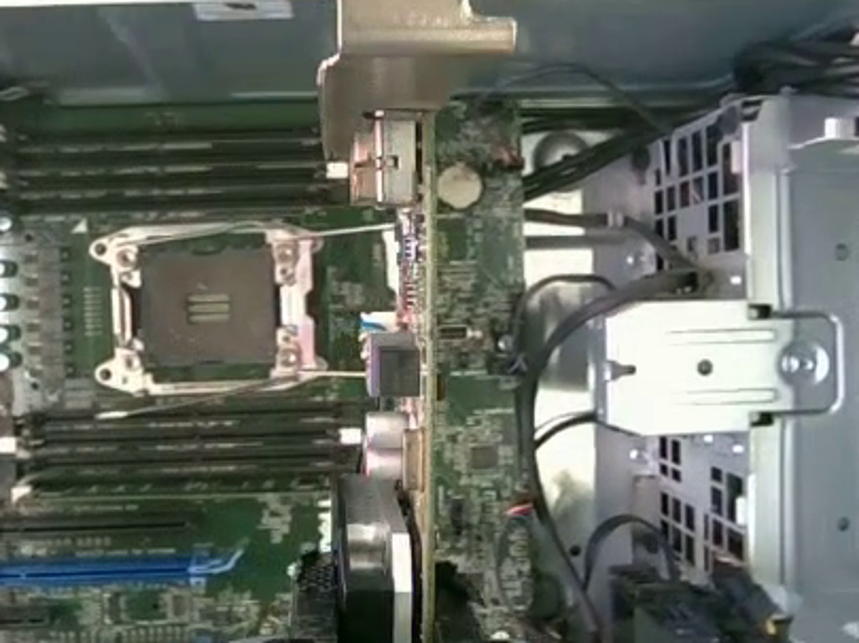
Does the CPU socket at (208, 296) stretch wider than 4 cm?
yes
